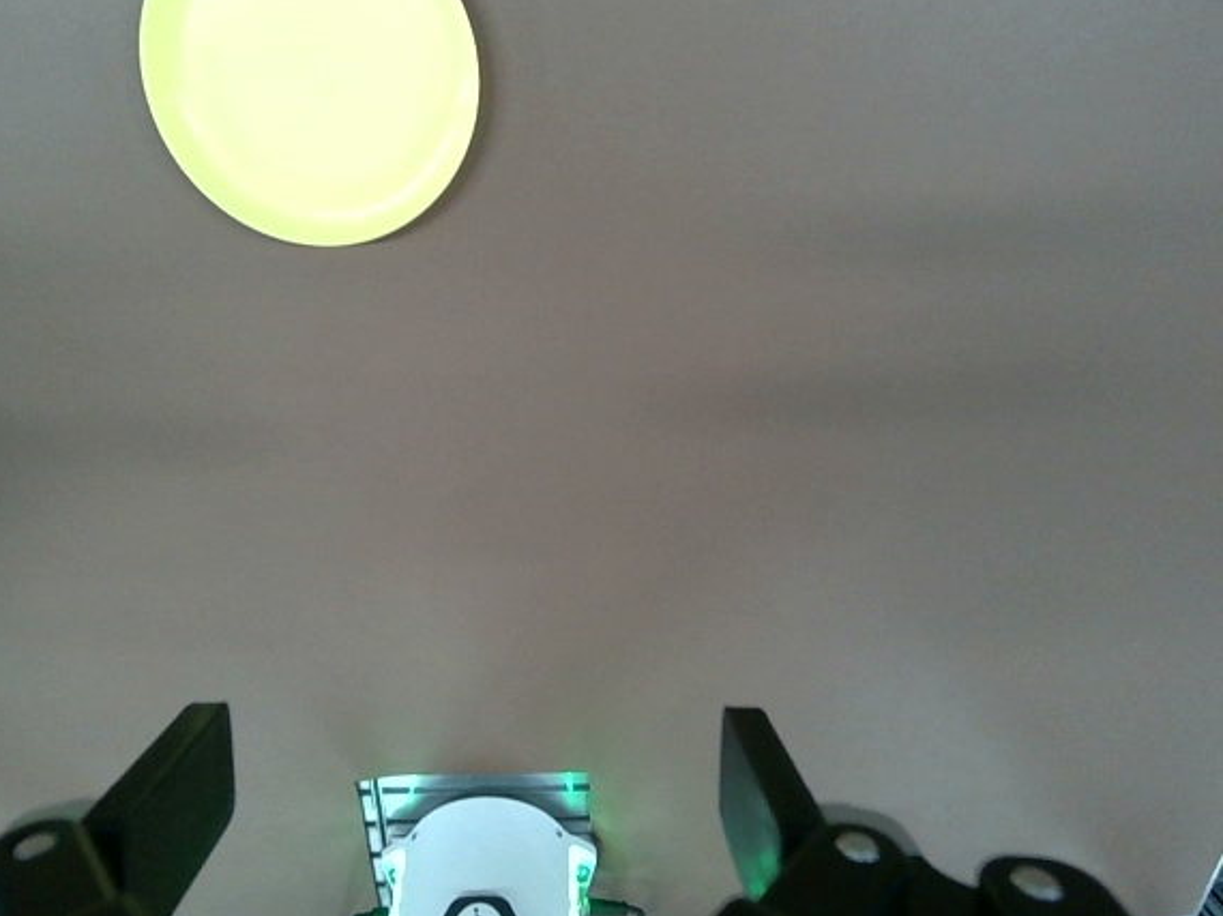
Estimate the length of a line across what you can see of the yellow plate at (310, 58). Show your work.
Actual size ≈ 18.5 cm
Edge pixels: (142, 77), (477, 77)
Size in the image = 477 - 142 = 335 px
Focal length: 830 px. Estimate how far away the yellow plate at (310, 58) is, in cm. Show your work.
Distance = focal length × actual size / size in the image = 830 × 18.5 / 335 = 45.8 cm
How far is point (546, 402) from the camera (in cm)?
55.4
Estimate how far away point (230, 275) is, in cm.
51.8
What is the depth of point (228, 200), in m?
0.49
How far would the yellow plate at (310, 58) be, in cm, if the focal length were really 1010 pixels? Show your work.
Distance = focal length × actual size / size in the image = 1010 × 18.5 / 335 = 55.8 cm
